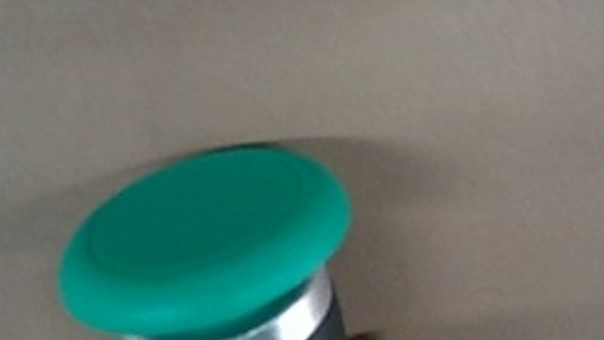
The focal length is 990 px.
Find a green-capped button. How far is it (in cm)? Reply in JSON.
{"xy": [189, 257], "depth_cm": 11.8}
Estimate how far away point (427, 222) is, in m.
0.15
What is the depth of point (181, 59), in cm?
13.9
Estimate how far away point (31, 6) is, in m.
0.13
